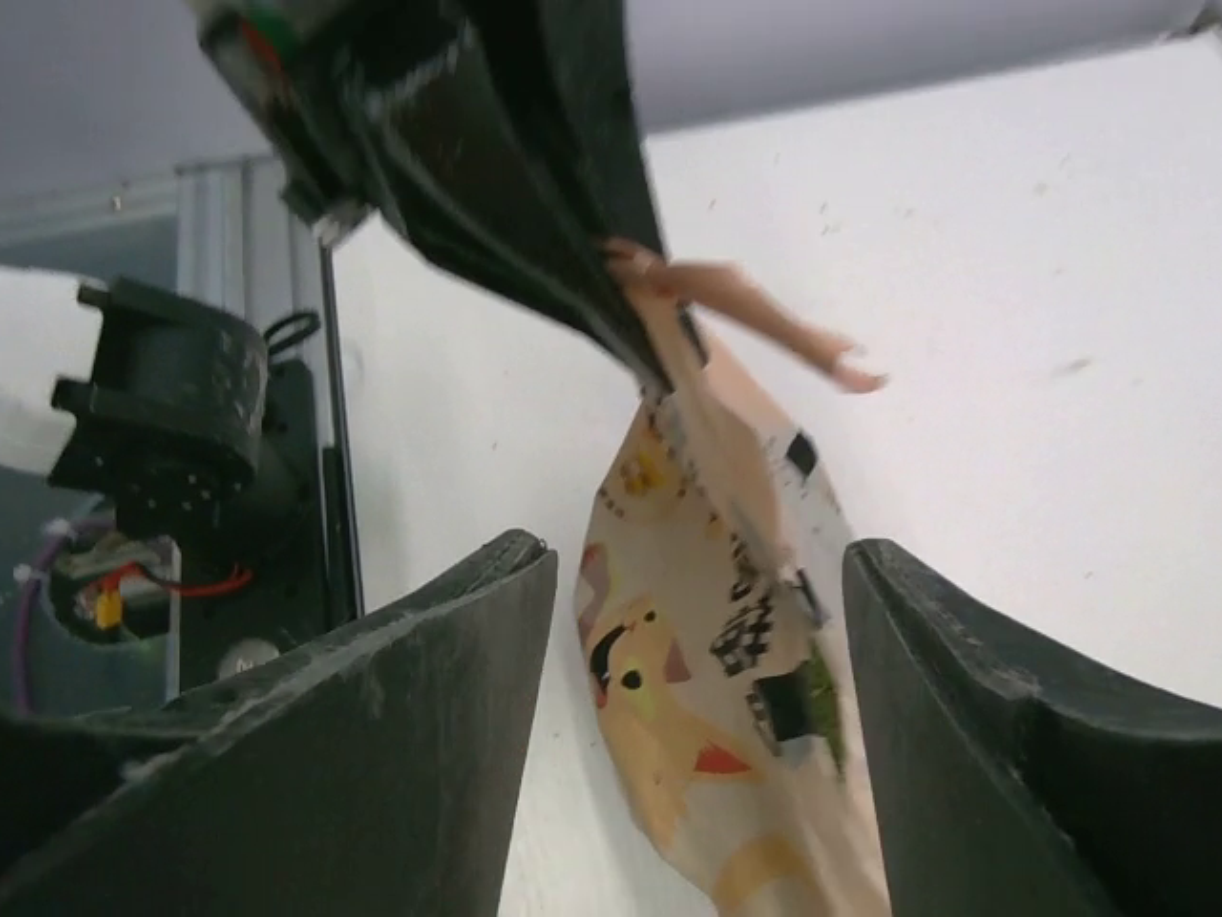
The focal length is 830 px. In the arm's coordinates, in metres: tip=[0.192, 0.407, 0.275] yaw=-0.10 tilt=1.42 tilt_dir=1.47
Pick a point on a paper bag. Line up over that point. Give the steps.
Paper bag: pixel (718, 801)
Going straight down, the gripper lands at: (701, 738)
Offset right in the picture ≈ 0.006 m
Offset up in the picture ≈ -0.020 m
Picture right, in the arm's axes = (cos(yaw), sin(yaw)) = (cos(-0.10), sin(-0.10)) = (0.995, -0.100)
Picture up, in the arm's axes = (-sin(yaw), cos(yaw)) = (0.100, 0.995)
Move = offset right * picture right + offset up * picture up = 0.006 * (0.995, -0.100) + (-0.020) * (0.100, 0.995) = (0.004, -0.021) m
Goal = tip + move = (0.192, 0.407) + (0.004, -0.021) = (0.196, 0.386) m
Length of the move = sqrt(0.004^2 + (-0.021)^2) = 0.021 m
Already lined up (within 0.02 m)? 0.021 >= 0.02, so no
